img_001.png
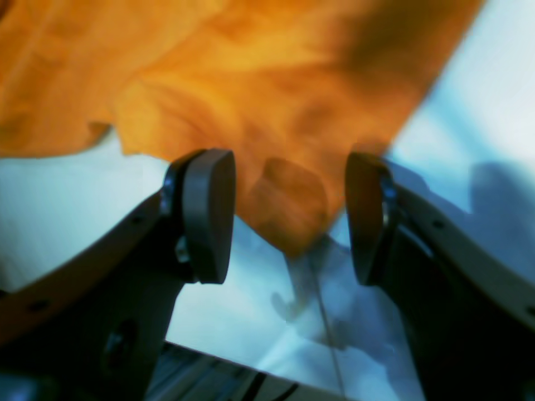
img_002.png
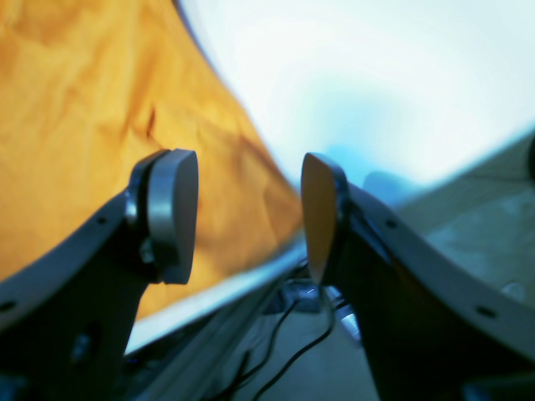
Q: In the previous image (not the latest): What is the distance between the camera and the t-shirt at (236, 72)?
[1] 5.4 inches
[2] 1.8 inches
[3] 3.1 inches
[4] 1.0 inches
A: 1
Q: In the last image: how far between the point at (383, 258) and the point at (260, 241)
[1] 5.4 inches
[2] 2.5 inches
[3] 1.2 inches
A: 1
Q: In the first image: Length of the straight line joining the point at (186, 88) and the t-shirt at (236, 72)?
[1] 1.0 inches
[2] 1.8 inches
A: 1
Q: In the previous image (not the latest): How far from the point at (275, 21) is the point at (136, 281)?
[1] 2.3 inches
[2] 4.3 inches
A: 2
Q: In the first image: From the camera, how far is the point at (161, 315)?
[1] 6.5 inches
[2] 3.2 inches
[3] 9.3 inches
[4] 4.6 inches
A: 2
